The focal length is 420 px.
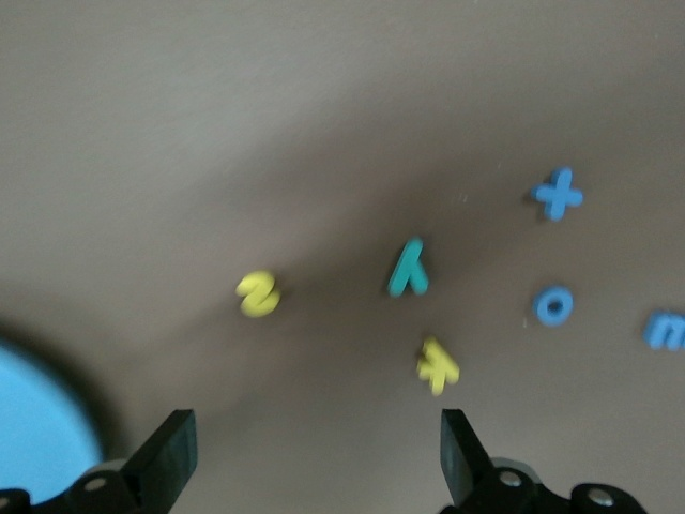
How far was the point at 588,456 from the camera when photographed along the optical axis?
320 millimetres

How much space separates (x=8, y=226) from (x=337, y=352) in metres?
0.201

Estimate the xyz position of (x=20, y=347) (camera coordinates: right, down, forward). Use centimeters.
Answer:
(-19.4, 5.1, 24.6)

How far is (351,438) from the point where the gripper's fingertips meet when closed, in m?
0.143

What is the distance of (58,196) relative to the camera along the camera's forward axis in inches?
8.78

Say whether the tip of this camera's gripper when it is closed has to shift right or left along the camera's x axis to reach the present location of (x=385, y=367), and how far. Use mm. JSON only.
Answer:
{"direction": "right", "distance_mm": 37}

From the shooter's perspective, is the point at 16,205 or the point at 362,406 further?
the point at 362,406

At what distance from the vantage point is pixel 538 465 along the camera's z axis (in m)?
0.318

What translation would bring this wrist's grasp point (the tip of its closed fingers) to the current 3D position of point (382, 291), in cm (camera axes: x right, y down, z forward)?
(3.3, -4.3, 9.6)

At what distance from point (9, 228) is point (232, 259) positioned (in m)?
0.121

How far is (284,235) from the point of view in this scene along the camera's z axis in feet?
0.796

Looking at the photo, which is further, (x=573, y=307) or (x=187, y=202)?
(x=573, y=307)

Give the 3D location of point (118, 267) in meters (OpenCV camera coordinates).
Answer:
(-0.131, 0.003, 0.238)

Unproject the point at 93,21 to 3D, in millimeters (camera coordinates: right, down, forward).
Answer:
(-123, -117, 200)

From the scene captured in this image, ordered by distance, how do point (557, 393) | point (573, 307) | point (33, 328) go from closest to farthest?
point (33, 328) < point (573, 307) < point (557, 393)

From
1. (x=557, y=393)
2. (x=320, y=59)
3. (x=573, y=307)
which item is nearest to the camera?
(x=320, y=59)

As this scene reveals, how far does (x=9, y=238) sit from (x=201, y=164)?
0.114 meters

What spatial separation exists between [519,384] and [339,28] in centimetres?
25.6

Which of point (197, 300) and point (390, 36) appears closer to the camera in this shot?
point (390, 36)

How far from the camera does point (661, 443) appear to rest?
32.4cm

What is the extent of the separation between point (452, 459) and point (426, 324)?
0.465ft

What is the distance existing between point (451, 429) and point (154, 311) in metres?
0.190

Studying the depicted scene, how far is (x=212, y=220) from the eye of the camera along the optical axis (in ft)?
0.773

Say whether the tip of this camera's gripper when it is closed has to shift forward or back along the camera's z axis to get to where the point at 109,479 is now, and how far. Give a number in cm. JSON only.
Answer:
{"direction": "back", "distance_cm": 5.9}

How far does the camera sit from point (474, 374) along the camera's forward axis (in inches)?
11.25

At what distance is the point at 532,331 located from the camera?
28.0 cm

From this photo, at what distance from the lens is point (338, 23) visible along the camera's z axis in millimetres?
212
